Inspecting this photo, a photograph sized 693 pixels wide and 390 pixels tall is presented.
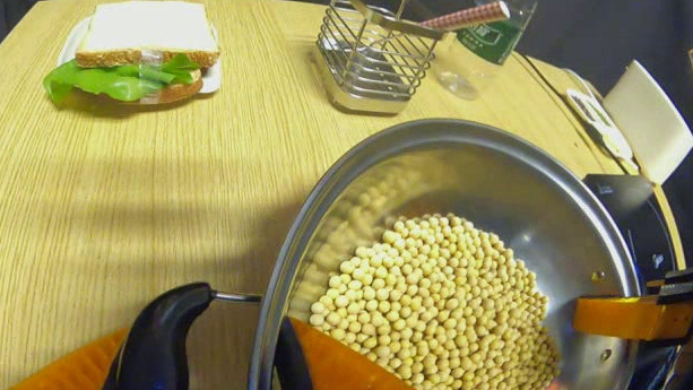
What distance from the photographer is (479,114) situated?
0.39 m

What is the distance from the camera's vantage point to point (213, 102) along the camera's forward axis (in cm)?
26.5

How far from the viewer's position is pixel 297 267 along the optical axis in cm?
14.1

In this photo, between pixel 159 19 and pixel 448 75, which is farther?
pixel 448 75

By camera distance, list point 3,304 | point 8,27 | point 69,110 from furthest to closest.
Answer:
1. point 8,27
2. point 69,110
3. point 3,304

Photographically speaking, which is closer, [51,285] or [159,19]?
[51,285]

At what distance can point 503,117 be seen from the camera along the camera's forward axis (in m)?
0.41

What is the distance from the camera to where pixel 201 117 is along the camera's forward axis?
0.25 m

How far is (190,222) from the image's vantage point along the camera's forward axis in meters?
0.20

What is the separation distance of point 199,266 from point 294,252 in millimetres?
78

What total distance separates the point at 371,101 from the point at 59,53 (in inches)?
12.11

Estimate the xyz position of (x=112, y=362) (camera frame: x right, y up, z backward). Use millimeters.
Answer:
(-75, -70, -95)

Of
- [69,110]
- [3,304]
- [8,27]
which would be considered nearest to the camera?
[3,304]

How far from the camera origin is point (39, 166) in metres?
0.18

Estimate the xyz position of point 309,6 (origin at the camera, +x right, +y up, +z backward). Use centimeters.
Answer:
(-2.9, 29.5, -44.4)

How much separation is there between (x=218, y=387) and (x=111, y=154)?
184 mm

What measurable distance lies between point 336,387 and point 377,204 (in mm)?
120

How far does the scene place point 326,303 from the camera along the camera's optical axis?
0.614 ft

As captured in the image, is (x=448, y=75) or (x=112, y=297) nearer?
(x=112, y=297)

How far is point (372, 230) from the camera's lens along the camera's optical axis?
215 mm

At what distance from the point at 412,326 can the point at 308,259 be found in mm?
85

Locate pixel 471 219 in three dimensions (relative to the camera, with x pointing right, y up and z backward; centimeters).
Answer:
(9.6, -2.1, -26.0)

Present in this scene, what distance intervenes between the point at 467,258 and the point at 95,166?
26.5 centimetres
